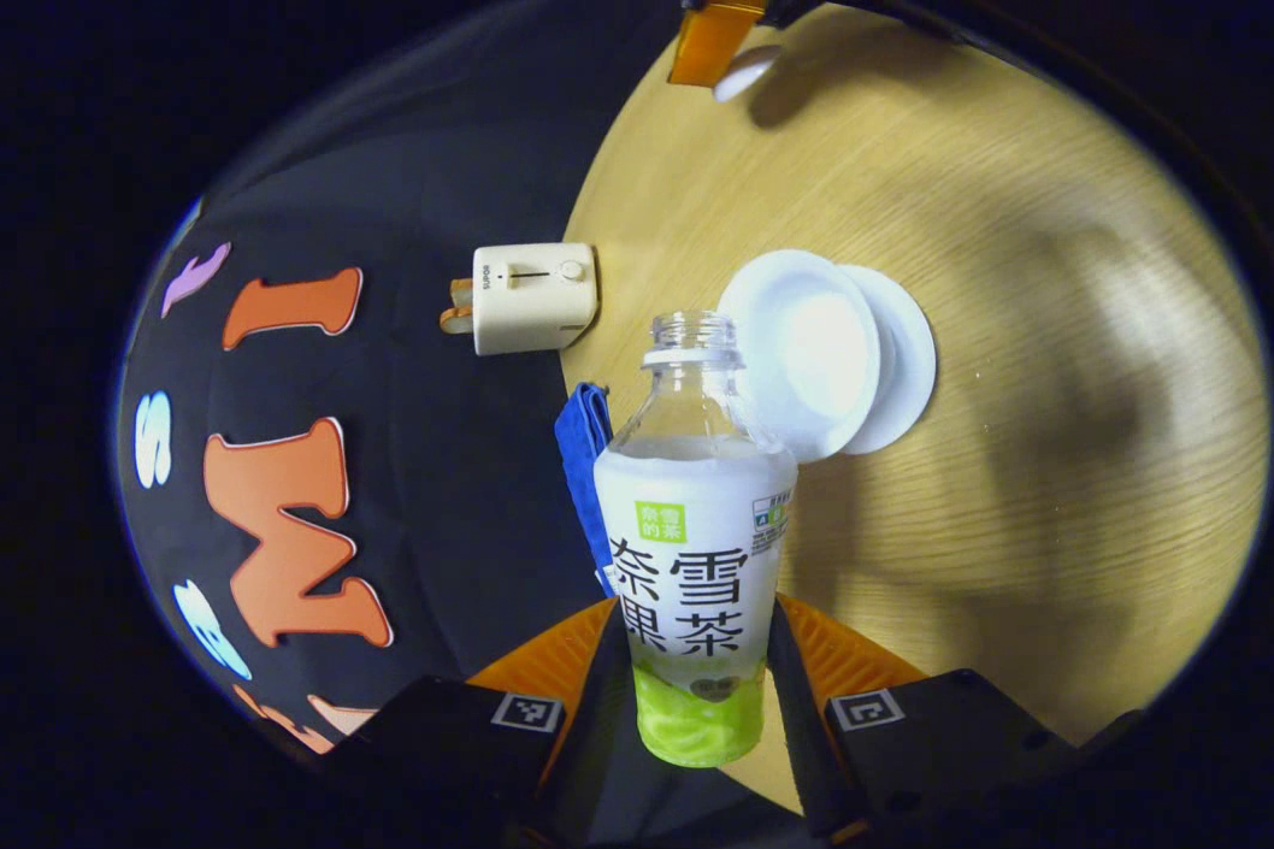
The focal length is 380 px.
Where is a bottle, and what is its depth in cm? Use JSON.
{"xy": [694, 471], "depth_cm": 8.1}
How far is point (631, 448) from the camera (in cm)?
8.9
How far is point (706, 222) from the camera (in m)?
0.224
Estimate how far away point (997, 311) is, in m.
0.088
